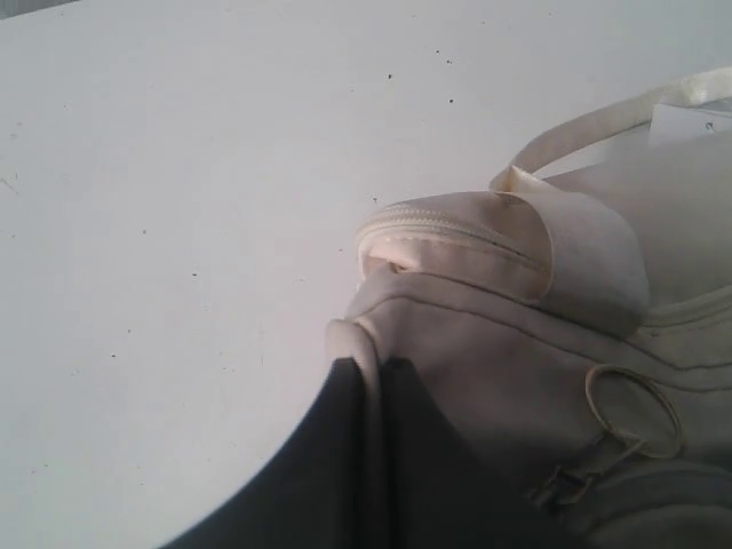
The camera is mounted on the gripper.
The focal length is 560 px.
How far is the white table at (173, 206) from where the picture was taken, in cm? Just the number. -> 36.1
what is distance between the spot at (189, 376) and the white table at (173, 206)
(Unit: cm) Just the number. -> 11.2
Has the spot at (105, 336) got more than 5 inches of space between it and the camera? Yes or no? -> Yes
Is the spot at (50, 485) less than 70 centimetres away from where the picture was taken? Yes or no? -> Yes
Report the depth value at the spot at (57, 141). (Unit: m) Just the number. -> 0.392
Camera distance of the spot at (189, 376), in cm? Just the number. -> 31.3
